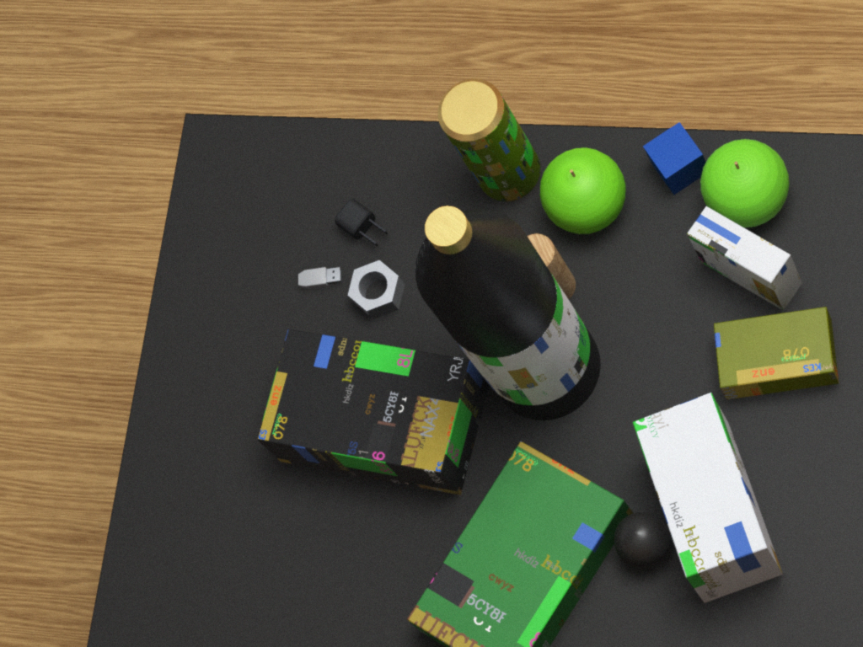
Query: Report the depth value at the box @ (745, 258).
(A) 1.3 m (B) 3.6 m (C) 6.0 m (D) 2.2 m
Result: D
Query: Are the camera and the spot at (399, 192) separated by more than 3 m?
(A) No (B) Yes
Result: A
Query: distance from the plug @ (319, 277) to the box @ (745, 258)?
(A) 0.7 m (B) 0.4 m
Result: B
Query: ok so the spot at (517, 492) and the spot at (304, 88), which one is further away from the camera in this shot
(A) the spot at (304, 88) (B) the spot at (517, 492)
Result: A
